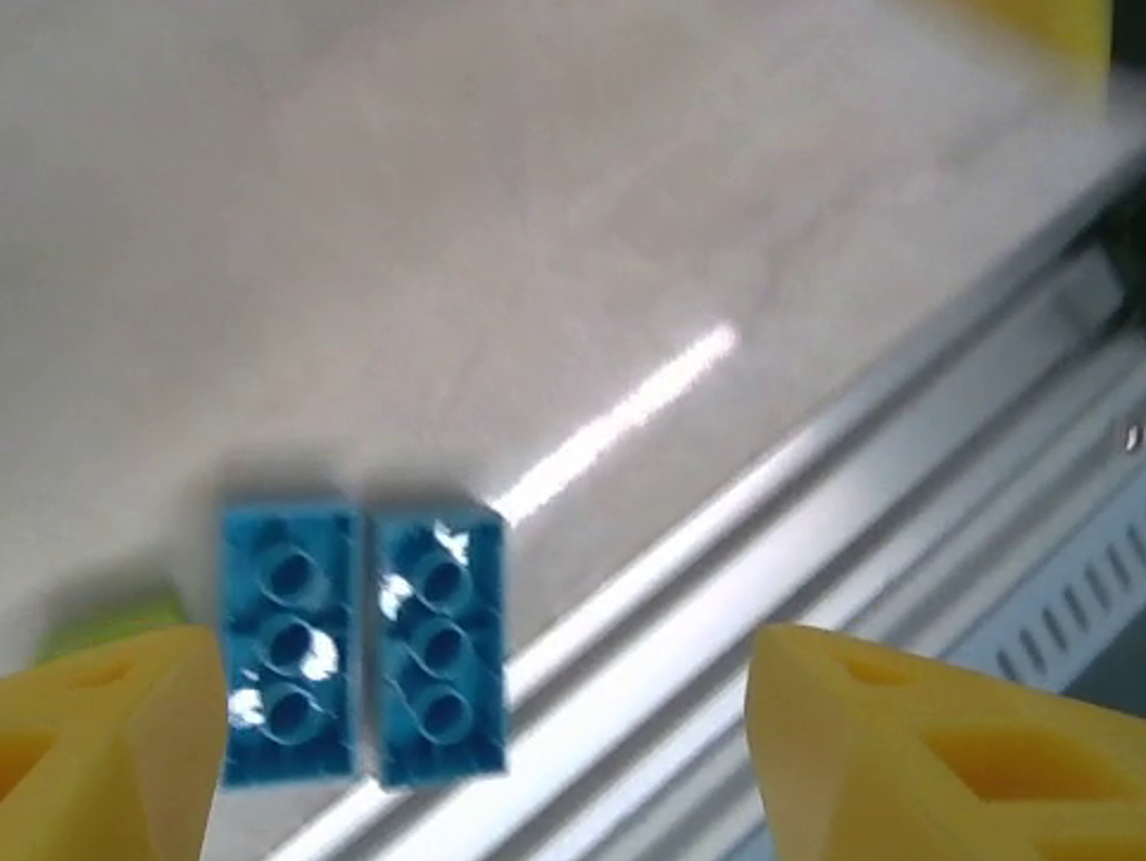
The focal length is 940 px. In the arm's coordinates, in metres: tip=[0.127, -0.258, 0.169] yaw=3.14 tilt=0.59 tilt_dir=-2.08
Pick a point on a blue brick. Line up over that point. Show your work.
Blue brick: at (288, 550)
Spot straight below the gripper: (311, 503)
Gap right in the picture: about -0.005 m
Gap up in the picture: about -0.010 m
Picture right, in the arm's axes = (cos(yaw), sin(yaw)) = (cos(3.14), sin(3.14)) = (-1.000, 0.002)
Picture up, in the arm's axes = (-sin(yaw), cos(yaw)) = (-0.002, -1.000)
Move = gap right * picture right + gap up * picture up = -0.005 * (-1.000, 0.002) + (-0.010) * (-0.002, -1.000) = (0.005, 0.010) m
New position = tip + move = (0.127, -0.258) + (0.005, 0.010) = (0.132, -0.248) m
Length of the move = sqrt(0.005^2 + 0.010^2) = 0.011 m
Lined up before the move (within 0.02 m)? 0.011 < 0.02, so yes
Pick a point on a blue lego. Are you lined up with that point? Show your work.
Blue lego: at (441, 698)
Spot straight below the gripper: (311, 503)
Gap right in the picture: about 0.032 m
Gap up in the picture: about -0.049 m
Picture right, in the arm's axes = (cos(yaw), sin(yaw)) = (cos(3.14), sin(3.14)) = (-1.000, 0.002)
Picture up, in the arm's axes = (-sin(yaw), cos(yaw)) = (-0.002, -1.000)
Move = gap right * picture right + gap up * picture up = 0.032 * (-1.000, 0.002) + (-0.049) * (-0.002, -1.000) = (-0.032, 0.049) m
New position = tip + move = (0.127, -0.258) + (-0.032, 0.049) = (0.095, -0.209) m
Length of the move = sqrt((-0.032)^2 + 0.049^2) = 0.059 m
Lined up (within 0.02 m)? 0.059 >= 0.02, so no
